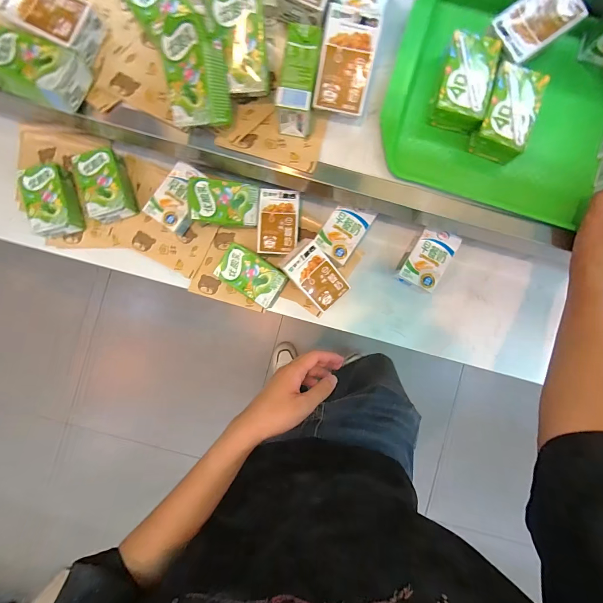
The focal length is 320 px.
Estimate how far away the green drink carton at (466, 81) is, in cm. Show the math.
Edges: (480, 35), (453, 130)
Physical size ≈ 13.4 cm
Apparent size = √((480 − 453)² + (130 − 35)²) = 99 px
Distance = focal length × physical size / apparent size = 320 × 13.4 / 99 = 43.3 cm
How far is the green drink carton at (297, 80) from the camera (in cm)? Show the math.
Edges: (303, 23), (289, 135)
Physical size ≈ 14.8 cm
Apparent size = √((303 − 289)² + (135 − 23)²) = 113 px
Distance = focal length × physical size / apparent size = 320 × 14.8 / 113 = 41.9 cm
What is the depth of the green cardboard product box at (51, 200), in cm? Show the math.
Edges: (38, 164), (62, 236)
Physical size ≈ 12.9 cm
Apparent size = √((62 − 38)² + (236 − 164)²) = 76 px
Distance = focal length × physical size / apparent size = 320 × 12.9 / 76 = 54.3 cm
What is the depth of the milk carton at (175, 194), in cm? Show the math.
Edges: (198, 170), (161, 224)
Physical size ≈ 11.1 cm
Apparent size = √((198 − 161)² + (224 − 170)²) = 65 px
Distance = focal length × physical size / apparent size = 320 × 11.1 / 65 = 54.6 cm
